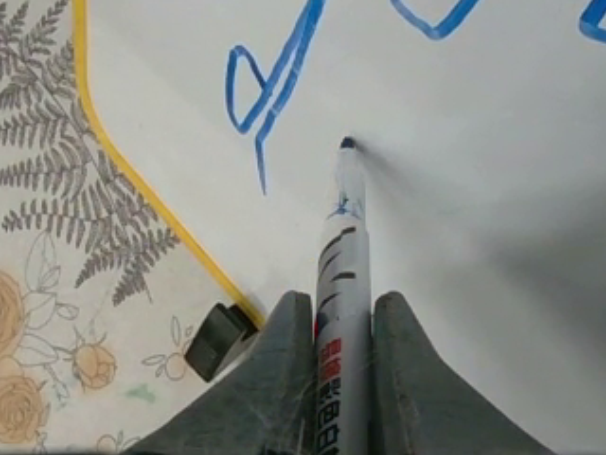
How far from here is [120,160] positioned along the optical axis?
308 millimetres

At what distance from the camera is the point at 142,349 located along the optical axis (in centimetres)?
32.1

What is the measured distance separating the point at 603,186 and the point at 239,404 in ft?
0.280

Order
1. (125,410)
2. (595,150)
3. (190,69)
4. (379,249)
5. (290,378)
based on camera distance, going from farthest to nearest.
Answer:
(125,410)
(190,69)
(379,249)
(595,150)
(290,378)

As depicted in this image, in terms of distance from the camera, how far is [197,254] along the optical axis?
297mm

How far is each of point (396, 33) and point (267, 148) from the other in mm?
67

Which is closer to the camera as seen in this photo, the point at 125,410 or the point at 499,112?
the point at 499,112

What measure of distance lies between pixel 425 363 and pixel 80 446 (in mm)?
252

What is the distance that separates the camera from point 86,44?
10.94 inches

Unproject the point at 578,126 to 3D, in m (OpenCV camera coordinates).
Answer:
(0.049, -0.018, 0.142)

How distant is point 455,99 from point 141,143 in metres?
0.151

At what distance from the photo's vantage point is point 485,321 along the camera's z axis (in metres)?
0.192

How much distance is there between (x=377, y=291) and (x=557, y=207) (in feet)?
0.237

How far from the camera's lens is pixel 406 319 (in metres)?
0.124

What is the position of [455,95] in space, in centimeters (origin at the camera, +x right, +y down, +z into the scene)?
(3.0, -2.6, 16.1)

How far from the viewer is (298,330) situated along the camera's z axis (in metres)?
0.117

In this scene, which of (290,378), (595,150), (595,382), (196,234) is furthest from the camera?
(196,234)

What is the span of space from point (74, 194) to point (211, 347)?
0.347ft

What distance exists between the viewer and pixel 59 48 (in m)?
0.356

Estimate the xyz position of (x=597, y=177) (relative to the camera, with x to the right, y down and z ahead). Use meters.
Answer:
(0.053, -0.009, 0.144)

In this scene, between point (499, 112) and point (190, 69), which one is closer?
point (499, 112)

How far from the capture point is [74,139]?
34.6cm

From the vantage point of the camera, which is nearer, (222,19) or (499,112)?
(499,112)
